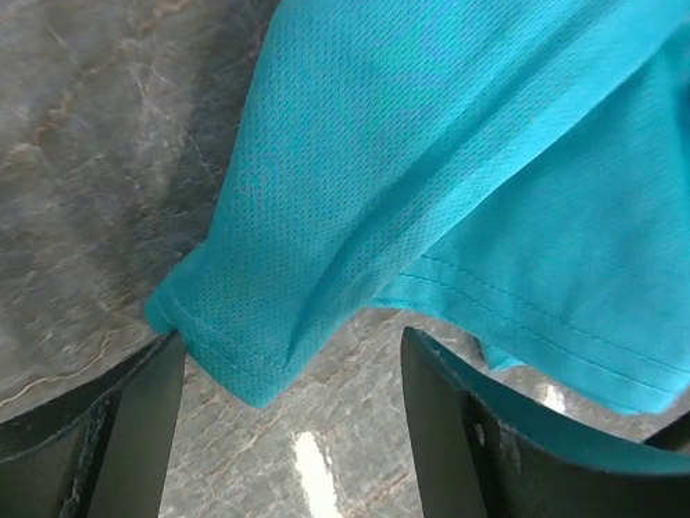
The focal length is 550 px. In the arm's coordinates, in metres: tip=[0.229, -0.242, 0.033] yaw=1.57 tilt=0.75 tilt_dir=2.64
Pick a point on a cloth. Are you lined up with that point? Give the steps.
Cloth: at (485, 136)
Where the gripper would land if lowered straight down: (290, 345)
Error right in the picture ≈ 0.039 m
Error up in the picture ≈ 0.055 m
Picture right, in the arm's axes = (cos(yaw), sin(yaw)) = (cos(1.57), sin(1.57)) = (0.001, 1.000)
Picture up, in the arm's axes = (-sin(yaw), cos(yaw)) = (-1.000, 0.001)
Move = error right * picture right + error up * picture up = 0.039 * (0.001, 1.000) + 0.055 * (-1.000, 0.001) = (-0.055, 0.039) m
Goal = tip + move = (0.229, -0.242) + (-0.055, 0.039) = (0.174, -0.203) m
Distance to move = sqrt((-0.055)^2 + 0.039^2) = 0.067 m
Lined up (within 0.02 m)? 0.067 >= 0.02, so no
